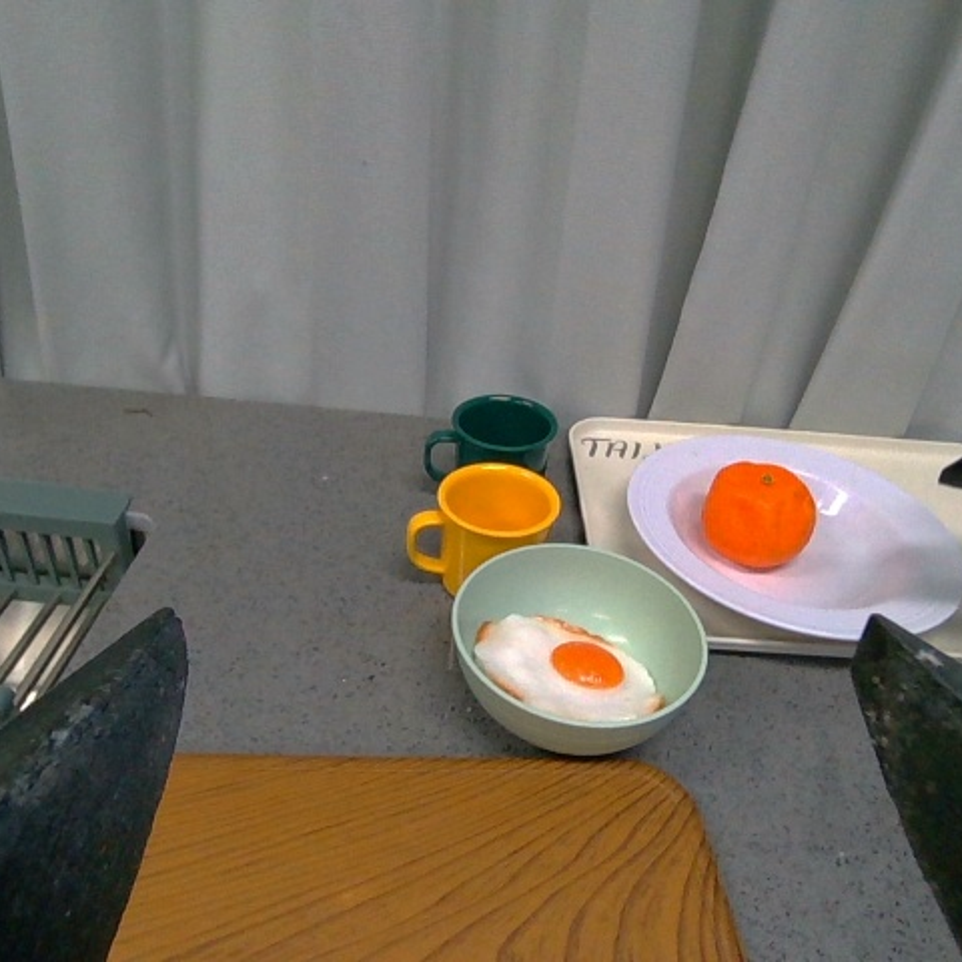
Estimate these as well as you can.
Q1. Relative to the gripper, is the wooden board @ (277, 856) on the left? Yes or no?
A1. Yes.

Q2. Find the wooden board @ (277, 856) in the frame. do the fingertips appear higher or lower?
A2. Higher.

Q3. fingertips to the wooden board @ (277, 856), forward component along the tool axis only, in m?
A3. 0.146 m.

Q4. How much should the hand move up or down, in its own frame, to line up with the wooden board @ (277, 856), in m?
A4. 0.244 m down.

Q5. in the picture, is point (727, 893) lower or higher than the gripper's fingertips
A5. Lower.

